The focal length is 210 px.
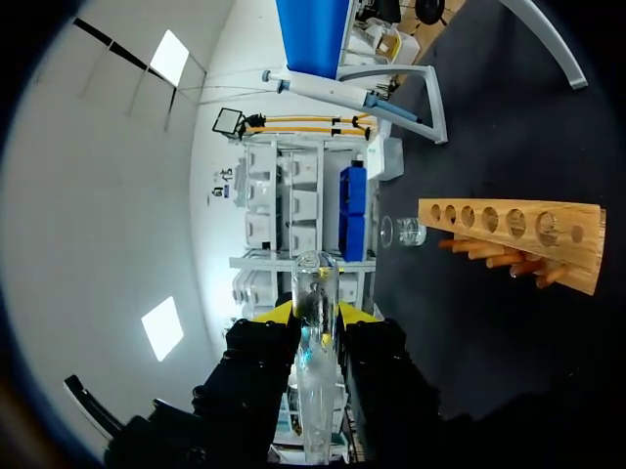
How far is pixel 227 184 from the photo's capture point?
2314 mm

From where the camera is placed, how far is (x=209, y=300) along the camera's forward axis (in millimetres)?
2526

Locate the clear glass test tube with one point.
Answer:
[315,287]

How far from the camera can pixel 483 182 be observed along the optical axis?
20.7cm

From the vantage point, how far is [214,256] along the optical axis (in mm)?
2438

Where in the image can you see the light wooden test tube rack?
(518,230)

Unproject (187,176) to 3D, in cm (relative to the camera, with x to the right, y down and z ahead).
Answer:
(-168.3, -67.4, 223.7)

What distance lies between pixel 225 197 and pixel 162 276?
1.220 m

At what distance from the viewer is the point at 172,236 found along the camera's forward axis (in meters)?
2.012

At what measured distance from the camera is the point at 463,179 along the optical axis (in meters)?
0.254

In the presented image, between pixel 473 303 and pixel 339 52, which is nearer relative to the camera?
pixel 339 52

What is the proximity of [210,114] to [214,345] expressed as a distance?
3.451 meters

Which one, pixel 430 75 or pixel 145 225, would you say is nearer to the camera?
pixel 430 75

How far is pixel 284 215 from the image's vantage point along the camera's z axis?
2.226 meters

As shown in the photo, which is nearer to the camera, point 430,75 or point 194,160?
point 430,75

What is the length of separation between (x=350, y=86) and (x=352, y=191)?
152.9cm

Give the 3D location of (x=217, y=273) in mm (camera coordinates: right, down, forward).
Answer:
(-1318, 595, 2468)

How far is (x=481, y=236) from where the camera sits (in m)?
0.136

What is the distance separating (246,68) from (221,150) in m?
1.274
